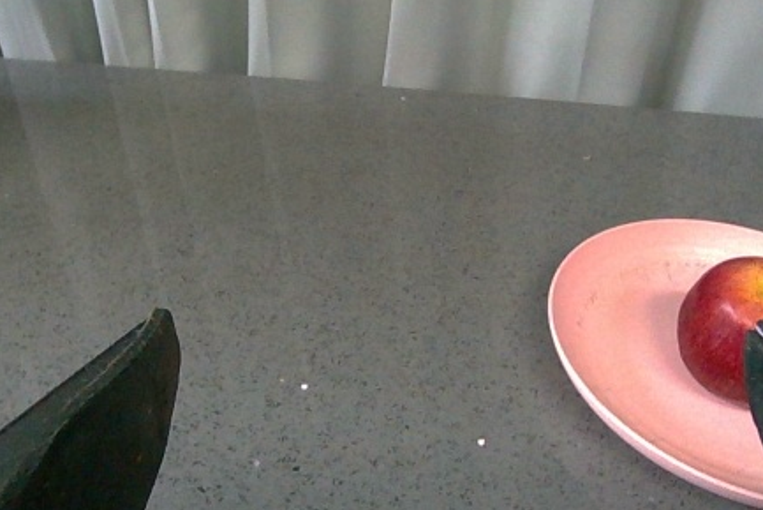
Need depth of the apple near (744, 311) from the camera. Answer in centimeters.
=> 36.6cm
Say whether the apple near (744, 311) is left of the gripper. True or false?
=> False
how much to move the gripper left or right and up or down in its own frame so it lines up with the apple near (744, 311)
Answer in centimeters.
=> Right by 17.7cm, then down by 16.8cm
